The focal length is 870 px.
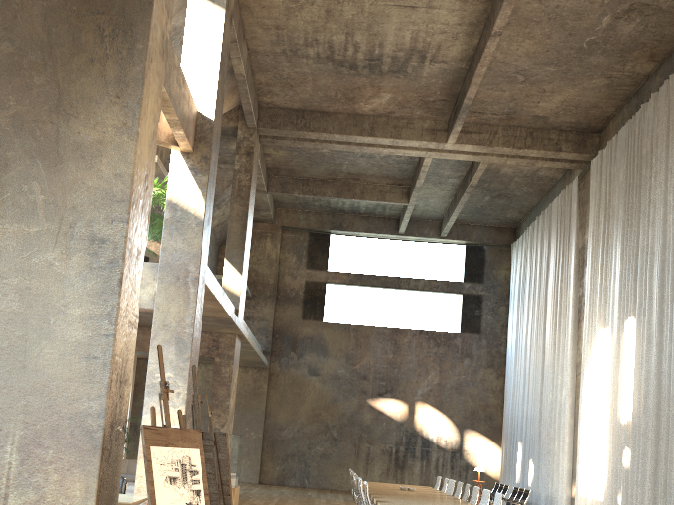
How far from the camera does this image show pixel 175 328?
12723 mm

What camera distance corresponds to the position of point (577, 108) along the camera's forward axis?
19.9m

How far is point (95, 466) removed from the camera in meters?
5.64

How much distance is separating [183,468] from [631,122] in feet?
49.0

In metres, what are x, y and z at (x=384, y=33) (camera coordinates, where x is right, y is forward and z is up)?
(0.90, 17.12, 4.15)

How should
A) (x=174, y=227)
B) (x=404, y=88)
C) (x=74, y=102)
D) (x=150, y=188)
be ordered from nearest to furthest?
1. (x=74, y=102)
2. (x=150, y=188)
3. (x=174, y=227)
4. (x=404, y=88)

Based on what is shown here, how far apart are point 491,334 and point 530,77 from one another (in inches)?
508

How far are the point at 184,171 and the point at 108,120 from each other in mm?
7122

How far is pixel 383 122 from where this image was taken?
21188 millimetres

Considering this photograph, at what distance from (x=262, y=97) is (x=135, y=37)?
14547mm

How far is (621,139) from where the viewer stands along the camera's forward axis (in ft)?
62.0

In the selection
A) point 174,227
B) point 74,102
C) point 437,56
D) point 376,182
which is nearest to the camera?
point 74,102

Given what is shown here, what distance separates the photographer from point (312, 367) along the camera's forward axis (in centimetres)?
2932

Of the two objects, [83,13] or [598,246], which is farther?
[598,246]

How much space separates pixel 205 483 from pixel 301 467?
910 inches

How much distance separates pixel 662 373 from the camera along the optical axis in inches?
599

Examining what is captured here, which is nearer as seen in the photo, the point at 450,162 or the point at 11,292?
the point at 11,292

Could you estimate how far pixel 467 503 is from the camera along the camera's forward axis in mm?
13620

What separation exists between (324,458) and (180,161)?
17.6 m

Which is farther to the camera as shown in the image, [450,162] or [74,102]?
[450,162]

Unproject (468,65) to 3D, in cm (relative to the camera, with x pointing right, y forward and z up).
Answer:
(266, 1822, 377)

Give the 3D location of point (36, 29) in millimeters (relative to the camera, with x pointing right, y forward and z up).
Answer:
(-2128, 6304, 1570)

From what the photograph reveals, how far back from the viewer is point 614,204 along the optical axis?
62.0ft
